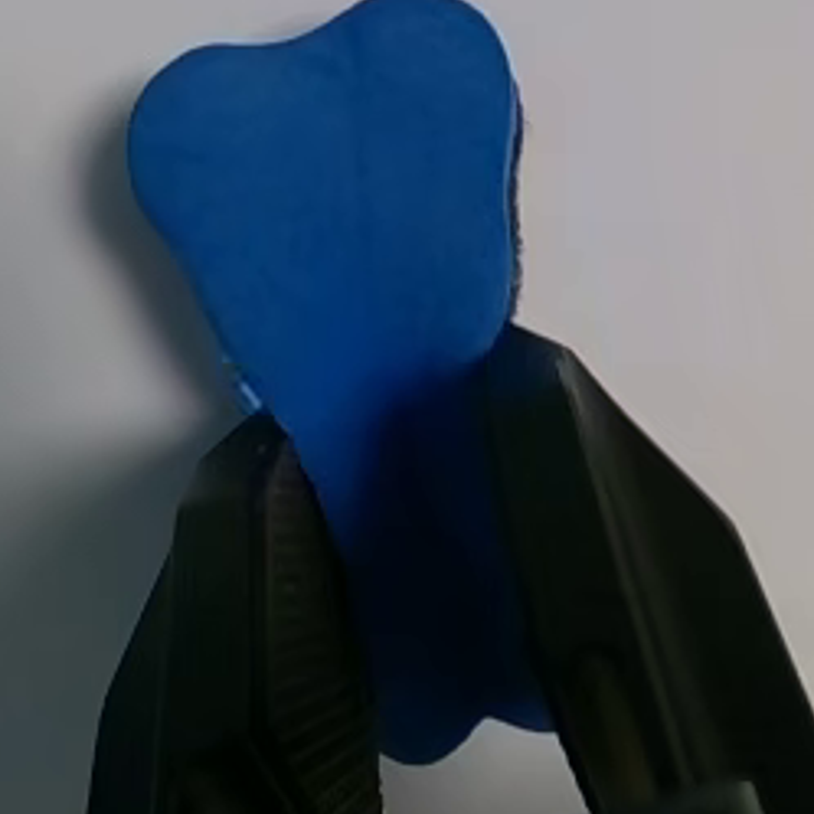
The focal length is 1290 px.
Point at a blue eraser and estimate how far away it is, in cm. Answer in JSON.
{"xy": [341, 197], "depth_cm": 12.9}
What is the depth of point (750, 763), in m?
0.080
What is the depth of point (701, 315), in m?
0.153
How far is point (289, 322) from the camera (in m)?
0.129
